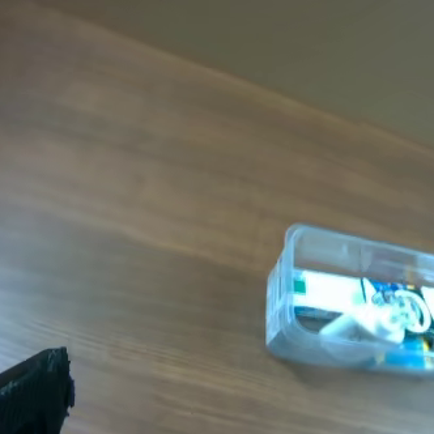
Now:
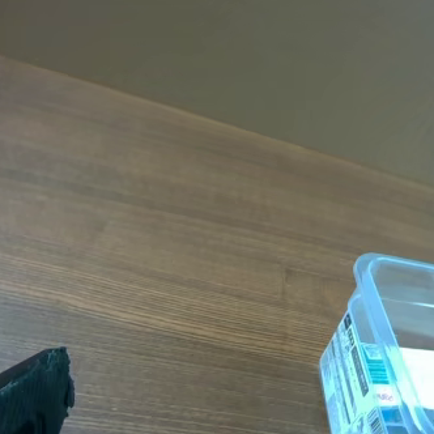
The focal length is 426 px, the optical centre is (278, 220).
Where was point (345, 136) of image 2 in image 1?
[331, 95]
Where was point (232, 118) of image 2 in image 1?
[240, 74]
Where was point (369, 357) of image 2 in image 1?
[284, 283]
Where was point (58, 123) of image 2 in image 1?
[109, 88]
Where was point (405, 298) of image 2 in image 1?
[320, 249]
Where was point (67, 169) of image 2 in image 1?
[119, 132]
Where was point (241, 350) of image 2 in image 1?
[224, 266]
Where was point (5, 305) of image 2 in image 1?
[96, 234]
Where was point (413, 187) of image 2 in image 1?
[382, 139]
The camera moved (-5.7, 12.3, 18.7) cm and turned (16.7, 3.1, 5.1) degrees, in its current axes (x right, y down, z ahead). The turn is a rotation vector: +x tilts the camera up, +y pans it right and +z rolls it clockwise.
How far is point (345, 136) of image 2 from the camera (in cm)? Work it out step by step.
In image 1: (331, 95)
Lens distortion: small
Without the rotation = (331, 95) rotated by (-16.7, -3.1, -5.1) degrees = (301, 220)
Shift in y = 220 - 136 = 84 px
Pixels from centre = 220 - 220 = 0 px
Depth = (focal length * move down - pixels from centre * move ahead) / shift = (426 * 12.3 - 0 * 18.7) / 84 = (5239.8 - 0) / 84 = 5239.8 / 84 = 62.4 cm
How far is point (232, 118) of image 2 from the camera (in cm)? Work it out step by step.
In image 1: (240, 74)
Lens distortion: small
Without the rotation = (240, 74) rotated by (-16.7, -3.1, -5.1) degrees = (212, 208)
Shift in y = 208 - 118 = 90 px
Pixels from centre = 208 - 220 = -12 px
Depth = (focal length * move down - pixels from centre * move ahead) / shift = (426 * 12.3 - (-12) * 18.7) / 90 = (5239.8 - (-224.4)) / 90 = 5464.2 / 90 = 60.7 cm
